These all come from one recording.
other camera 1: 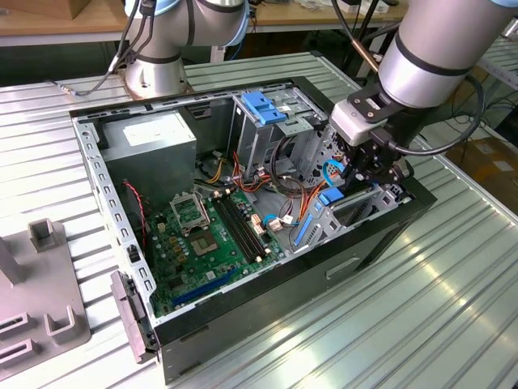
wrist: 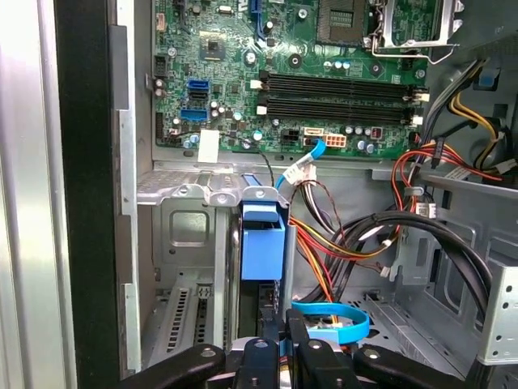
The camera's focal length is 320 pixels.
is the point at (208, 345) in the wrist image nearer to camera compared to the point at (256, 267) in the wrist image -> yes
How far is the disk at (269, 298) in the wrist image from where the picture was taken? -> That's 6.8 inches.
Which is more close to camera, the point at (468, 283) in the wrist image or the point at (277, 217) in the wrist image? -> The closer one is the point at (277, 217) in the wrist image.
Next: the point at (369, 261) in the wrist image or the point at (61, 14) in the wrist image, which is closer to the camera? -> The point at (61, 14) in the wrist image is nearer the lens.
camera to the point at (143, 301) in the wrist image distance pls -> The depth is 10.0 inches.
